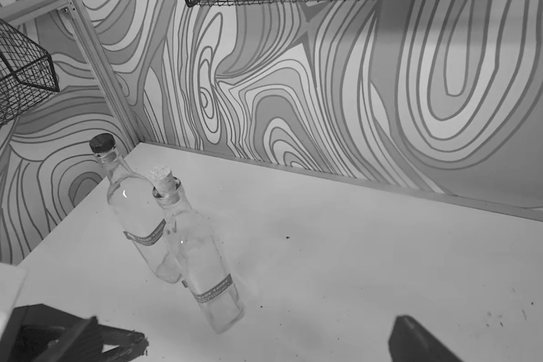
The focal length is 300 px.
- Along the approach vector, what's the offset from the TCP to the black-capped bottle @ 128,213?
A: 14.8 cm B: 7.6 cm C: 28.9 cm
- C: 28.9 cm
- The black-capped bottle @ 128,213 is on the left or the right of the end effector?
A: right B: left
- B: left
